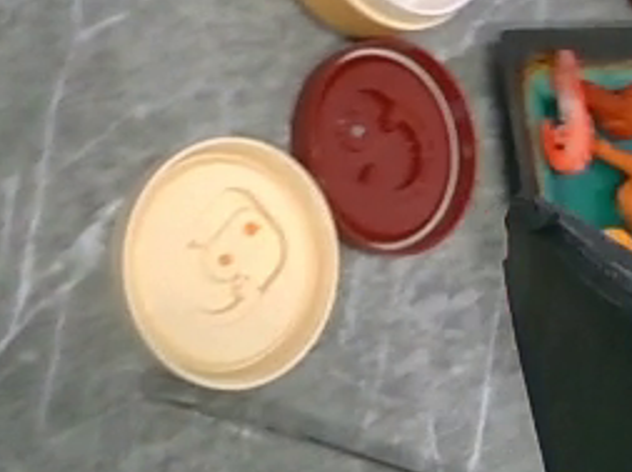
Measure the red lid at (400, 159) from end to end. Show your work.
True span ≈ 11.9 cm
Edges: (337, 53), (445, 235)
Span in the image = √((445 − 337)² + (235 − 53)²) = 212 px
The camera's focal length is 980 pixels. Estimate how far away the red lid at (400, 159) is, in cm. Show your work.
Distance = focal length × true span / span in the image = 980 × 11.9 / 212 = 55.0 cm
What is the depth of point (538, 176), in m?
0.581
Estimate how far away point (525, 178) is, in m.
0.571
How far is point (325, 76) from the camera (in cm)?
51.3
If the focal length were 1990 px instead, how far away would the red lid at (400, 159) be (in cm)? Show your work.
Distance = focal length × true span / span in the image = 1990 × 11.9 / 212 = 111.7 cm
